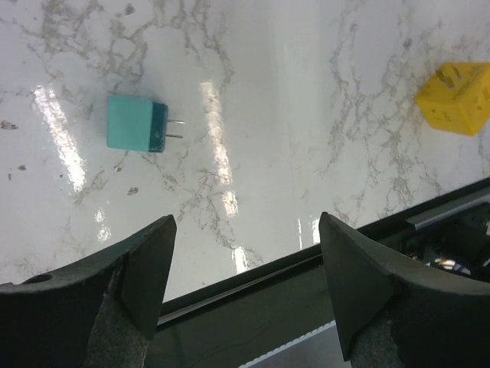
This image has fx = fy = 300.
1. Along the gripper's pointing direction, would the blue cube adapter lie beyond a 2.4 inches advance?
yes
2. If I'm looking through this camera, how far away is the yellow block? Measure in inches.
approximately 12.9 inches
